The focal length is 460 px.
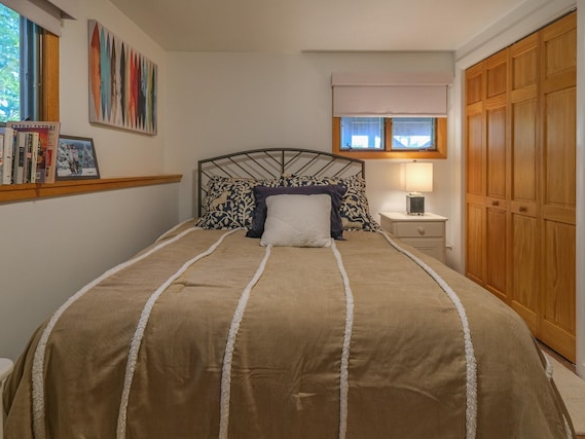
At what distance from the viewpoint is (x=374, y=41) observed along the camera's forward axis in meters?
3.65

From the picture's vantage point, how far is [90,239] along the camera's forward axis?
7.96 ft

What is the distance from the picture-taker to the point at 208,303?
4.86 ft

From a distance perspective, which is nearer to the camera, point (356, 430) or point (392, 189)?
point (356, 430)

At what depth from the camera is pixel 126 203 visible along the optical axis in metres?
2.93

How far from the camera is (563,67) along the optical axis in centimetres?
257

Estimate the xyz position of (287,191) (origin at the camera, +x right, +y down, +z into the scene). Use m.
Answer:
(-0.03, -0.18, 3.05)

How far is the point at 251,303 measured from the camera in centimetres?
148

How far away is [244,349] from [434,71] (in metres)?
3.39

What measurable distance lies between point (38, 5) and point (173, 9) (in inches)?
43.4

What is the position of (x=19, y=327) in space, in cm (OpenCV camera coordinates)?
(-111, 44, 185)

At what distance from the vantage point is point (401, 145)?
13.5 ft

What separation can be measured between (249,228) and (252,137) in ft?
3.93

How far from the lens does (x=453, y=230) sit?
413 cm

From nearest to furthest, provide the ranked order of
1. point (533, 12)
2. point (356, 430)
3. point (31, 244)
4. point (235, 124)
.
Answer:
point (356, 430) → point (31, 244) → point (533, 12) → point (235, 124)

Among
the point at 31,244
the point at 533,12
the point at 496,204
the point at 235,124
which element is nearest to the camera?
the point at 31,244

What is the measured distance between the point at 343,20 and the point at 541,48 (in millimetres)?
1245

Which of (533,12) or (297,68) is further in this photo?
(297,68)

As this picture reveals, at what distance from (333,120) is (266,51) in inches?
32.3

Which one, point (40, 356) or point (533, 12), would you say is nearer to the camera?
point (40, 356)

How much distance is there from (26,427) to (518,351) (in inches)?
57.5

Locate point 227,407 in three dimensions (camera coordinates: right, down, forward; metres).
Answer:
(-0.19, 0.55, 1.35)

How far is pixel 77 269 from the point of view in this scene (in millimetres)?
2288
